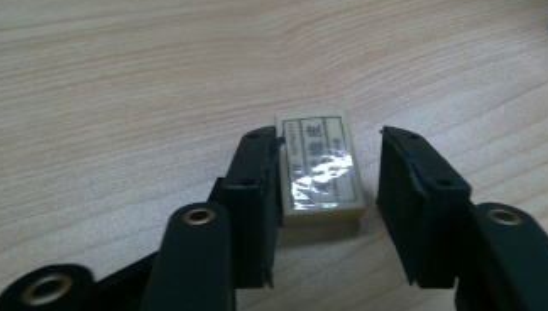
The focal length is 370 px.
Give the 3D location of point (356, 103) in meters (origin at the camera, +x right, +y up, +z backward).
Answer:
(0.029, 0.018, -0.127)

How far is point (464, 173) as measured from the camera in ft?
0.373

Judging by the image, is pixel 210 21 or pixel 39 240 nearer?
pixel 39 240

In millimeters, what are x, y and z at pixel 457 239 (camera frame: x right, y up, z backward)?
(36, -16, -70)

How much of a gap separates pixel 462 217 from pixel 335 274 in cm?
4.3

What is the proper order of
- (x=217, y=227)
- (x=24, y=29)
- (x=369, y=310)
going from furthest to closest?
(x=24, y=29) → (x=369, y=310) → (x=217, y=227)

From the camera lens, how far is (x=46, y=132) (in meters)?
0.124

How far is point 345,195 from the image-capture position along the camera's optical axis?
87mm

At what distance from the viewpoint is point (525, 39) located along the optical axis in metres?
0.139

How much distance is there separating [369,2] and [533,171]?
0.296ft

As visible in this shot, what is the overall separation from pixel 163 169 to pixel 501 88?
12.2 cm

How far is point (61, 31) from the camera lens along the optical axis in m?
0.145

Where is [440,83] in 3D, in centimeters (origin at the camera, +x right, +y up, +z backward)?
(6.1, 2.6, -13.0)

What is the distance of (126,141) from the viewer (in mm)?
122

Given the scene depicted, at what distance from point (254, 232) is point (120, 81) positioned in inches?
3.51

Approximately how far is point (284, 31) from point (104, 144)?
0.078 m

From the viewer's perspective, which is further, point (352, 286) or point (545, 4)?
point (545, 4)

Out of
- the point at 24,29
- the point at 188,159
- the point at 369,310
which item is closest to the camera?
the point at 369,310

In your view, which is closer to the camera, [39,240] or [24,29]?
[39,240]

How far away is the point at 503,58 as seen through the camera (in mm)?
135

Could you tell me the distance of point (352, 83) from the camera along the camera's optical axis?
0.429ft

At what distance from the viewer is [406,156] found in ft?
0.260

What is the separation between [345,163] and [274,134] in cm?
1.9
